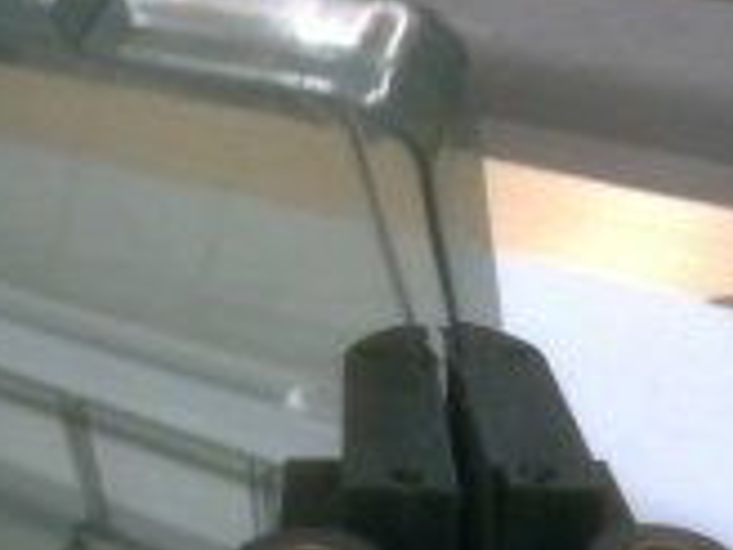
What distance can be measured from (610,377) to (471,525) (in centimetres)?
21.7

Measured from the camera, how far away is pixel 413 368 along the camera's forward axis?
9.8 centimetres

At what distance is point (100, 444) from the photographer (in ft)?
0.748

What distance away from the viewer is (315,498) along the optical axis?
3.31 inches

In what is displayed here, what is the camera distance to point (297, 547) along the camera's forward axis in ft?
0.229

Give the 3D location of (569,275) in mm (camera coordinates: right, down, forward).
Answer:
(68, 0, 328)

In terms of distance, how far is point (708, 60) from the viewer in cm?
211.1

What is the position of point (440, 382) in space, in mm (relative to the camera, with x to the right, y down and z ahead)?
(7, 11, 99)

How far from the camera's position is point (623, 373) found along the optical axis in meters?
0.290

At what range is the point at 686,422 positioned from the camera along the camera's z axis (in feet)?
0.896

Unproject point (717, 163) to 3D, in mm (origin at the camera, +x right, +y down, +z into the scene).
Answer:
(621, -196, 1752)

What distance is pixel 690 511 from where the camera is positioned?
24.7 cm

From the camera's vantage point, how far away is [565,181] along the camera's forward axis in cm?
41.5

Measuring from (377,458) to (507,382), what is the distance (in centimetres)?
1.9
